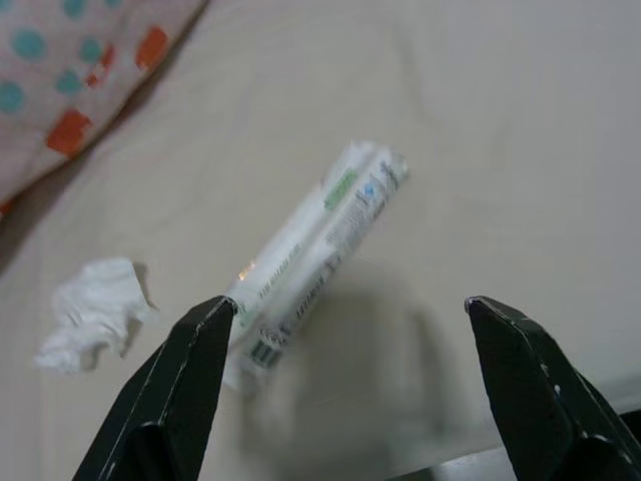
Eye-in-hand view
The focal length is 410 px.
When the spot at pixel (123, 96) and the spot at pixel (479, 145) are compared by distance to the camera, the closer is the spot at pixel (479, 145).
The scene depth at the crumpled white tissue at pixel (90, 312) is 9 inches.
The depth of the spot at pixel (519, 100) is 9 inches.
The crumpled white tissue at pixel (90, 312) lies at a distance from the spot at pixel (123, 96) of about 6 inches.
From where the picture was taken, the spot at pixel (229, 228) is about 9 inches away.
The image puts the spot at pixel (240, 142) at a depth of 10 inches.
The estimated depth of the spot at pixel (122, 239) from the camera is 9 inches.
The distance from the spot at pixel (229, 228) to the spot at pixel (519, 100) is 7 inches.
